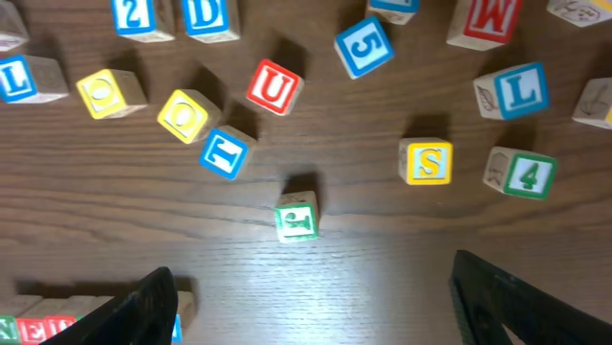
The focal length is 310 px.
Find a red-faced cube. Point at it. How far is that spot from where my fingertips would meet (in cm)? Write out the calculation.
Where the fingertips would meet: at (302, 285), depth ≈ 9.5 cm
Red-faced cube: at (277, 84), depth ≈ 21.7 cm
Ahead = object depth - fingertip depth = 21.7 - 9.5 = 12.2 cm
Right of the fingertips ≈ -1.7 cm
Down from the fingertips ≈ -9.5 cm
Straight-line distance = √(ahead² + right² + down²) = √(12.2² + (-1.7)² + (-9.5)²) = 15.6 cm
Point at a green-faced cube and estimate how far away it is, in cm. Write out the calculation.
Pixel: (296, 210)
Edges: (294, 193), (299, 240)
Size in pixels = √((299 - 294)² + (240 - 193)²) = 47 px
True size ≈ 3.8 cm
Depth = focal length × true size / size in pixels = 310 × 3.8 / 47 = 25.1 cm
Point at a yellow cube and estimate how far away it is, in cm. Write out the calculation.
Pixel: (111, 92)
Edges: (86, 105), (137, 82)
Size in pixels = √((137 - 86)² + (105 - 82)²) = 56 px
True size ≈ 4.1 cm
Depth = focal length × true size / size in pixels = 310 × 4.1 / 56 = 22.7 cm
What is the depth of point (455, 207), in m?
0.26
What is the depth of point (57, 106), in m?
0.27
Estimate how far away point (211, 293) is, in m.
0.29
